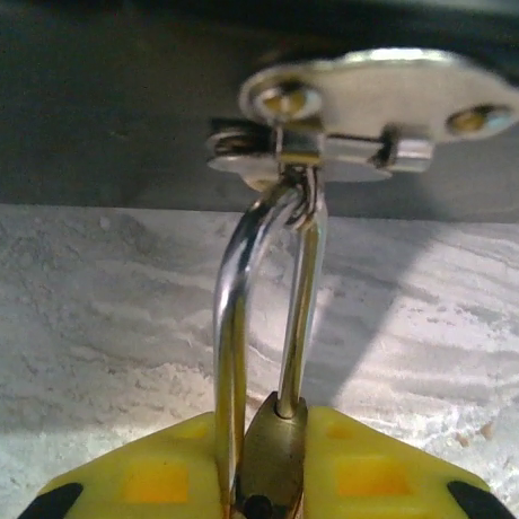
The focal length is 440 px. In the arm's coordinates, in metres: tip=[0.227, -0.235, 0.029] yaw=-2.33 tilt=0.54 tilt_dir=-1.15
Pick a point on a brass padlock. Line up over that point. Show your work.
Brass padlock: pixel (269, 481)
Going straight down, the gripper lands at: (261, 438)
Offset right in the image ≈ -0.002 m
Offset up in the image ≈ -0.004 m
Image right, in the arm's axes = (cos(yaw), sin(yaw)) = (cos(-2.33), sin(-2.33)) = (-0.688, -0.725)
Image up, in the arm's axes = (-sin(yaw), cos(yaw)) = (0.725, -0.688)
Move = offset right × image right + offset up × image up = -0.002 × (-0.688, -0.725) + (-0.004) × (0.725, -0.688) = (-0.002, 0.004) m
Goal = tip + move = (0.227, -0.235) + (-0.002, 0.004) = (0.225, -0.231) m
Length of the move = √((-0.002)² + 0.004²) = 0.004 m
Lined up before moving (within 0.02 m)? 0.004 < 0.02, so yes
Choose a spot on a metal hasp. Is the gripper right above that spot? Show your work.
Metal hasp: pixel (386, 96)
Going straight down, the gripper lands at: (261, 438)
Offset right in the image ≈ 0.002 m
Offset up in the image ≈ 0.050 m
Image right, in the arm's axes = (cos(yaw), sin(yaw)) = (cos(-2.33), sin(-2.33)) = (-0.688, -0.725)
Image up, in the arm's axes = (-sin(yaw), cos(yaw)) = (0.725, -0.688)
Move = offset right × image right + offset up × image up = 0.002 × (-0.688, -0.725) + 0.050 × (0.725, -0.688) = (0.035, -0.036) m
Goal = tip + move = (0.227, -0.235) + (0.035, -0.036) = (0.262, -0.271) m
Length of the move = √(0.035² + (-0.036)²) = 0.050 m
Lined up (within 0.02 m)? 0.050 ≥ 0.02, so no
